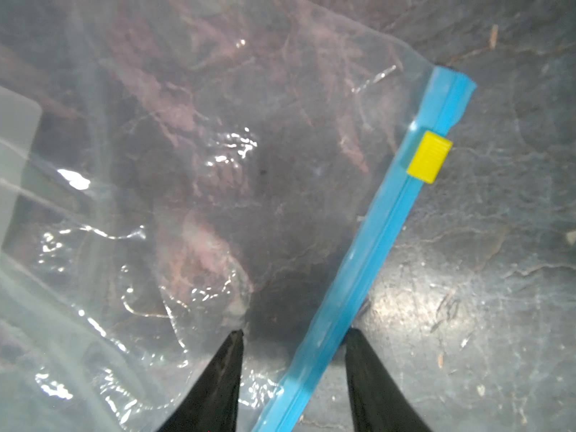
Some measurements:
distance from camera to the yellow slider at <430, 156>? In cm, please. 7.9 centimetres
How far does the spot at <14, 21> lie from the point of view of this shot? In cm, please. 8.4 centimetres
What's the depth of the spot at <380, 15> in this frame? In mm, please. 75 millimetres
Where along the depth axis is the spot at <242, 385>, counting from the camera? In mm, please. 110 millimetres
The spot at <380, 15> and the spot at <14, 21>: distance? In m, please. 0.125 metres
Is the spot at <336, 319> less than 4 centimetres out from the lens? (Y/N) N
